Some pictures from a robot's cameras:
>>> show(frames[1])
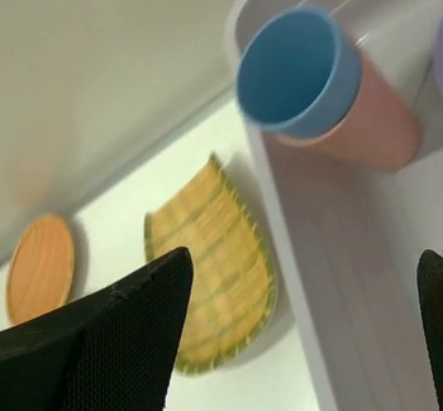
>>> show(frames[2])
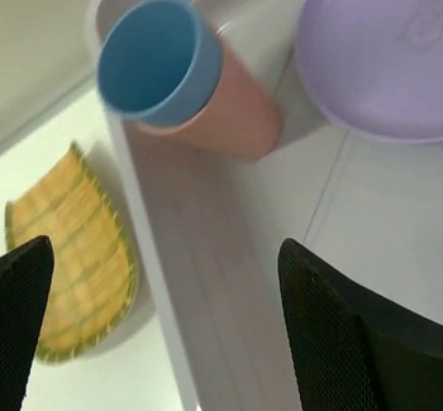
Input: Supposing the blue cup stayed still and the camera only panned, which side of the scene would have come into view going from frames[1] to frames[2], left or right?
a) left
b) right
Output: b)
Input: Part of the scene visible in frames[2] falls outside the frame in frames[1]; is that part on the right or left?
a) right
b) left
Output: a)
